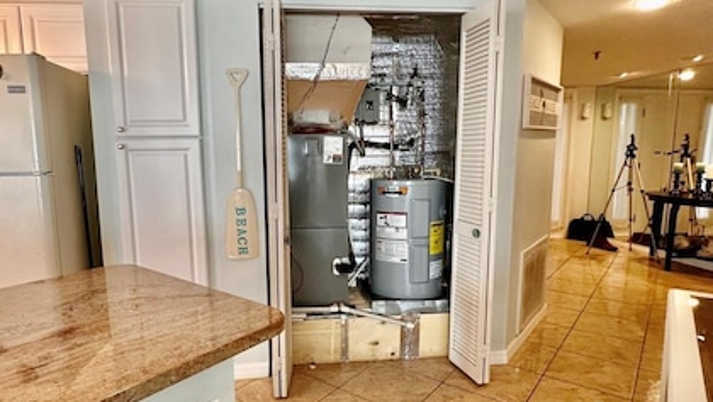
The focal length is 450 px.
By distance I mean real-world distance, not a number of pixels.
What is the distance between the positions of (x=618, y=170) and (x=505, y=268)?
424 centimetres

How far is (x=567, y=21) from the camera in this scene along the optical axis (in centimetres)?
310

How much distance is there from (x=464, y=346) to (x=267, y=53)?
6.21 ft

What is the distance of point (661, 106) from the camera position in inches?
221

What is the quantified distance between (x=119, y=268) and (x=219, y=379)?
63cm

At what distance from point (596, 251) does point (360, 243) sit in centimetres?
357

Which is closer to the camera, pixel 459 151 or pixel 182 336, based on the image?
pixel 182 336

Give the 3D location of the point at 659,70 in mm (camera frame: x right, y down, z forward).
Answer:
(3116, -1351, 4965)

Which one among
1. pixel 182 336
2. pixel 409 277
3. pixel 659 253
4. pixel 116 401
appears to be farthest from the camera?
pixel 659 253

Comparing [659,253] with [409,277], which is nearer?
[409,277]

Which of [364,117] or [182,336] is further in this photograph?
[364,117]

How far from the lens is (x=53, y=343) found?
2.41 feet

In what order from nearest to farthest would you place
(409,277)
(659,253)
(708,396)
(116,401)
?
(116,401) < (708,396) < (409,277) < (659,253)

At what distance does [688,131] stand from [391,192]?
4.30 meters

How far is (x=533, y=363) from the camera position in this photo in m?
2.73

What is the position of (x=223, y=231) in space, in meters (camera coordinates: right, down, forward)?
(-0.74, 0.17, 2.38)

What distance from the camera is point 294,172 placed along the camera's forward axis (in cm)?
266

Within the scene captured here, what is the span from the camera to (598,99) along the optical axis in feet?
20.4

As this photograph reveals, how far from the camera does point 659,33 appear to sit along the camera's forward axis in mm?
3444

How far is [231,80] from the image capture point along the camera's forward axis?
7.35 ft

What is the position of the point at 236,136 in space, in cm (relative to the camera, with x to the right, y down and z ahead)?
(-62, -33, 225)

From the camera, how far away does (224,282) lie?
2.38m

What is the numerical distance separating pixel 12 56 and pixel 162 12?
2.35ft
